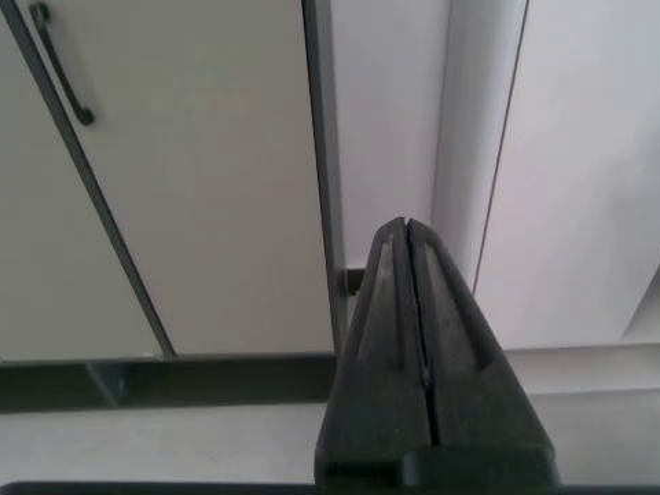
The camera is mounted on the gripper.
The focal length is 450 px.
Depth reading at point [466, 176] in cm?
52.8 centimeters

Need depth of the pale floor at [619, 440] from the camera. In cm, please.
65.7 centimeters

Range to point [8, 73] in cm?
43.0 centimeters

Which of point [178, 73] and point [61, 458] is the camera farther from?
point [61, 458]

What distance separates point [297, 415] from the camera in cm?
72.4 centimeters

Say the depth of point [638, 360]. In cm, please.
72.3 centimeters

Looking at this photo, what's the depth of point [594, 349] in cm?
74.6 centimeters

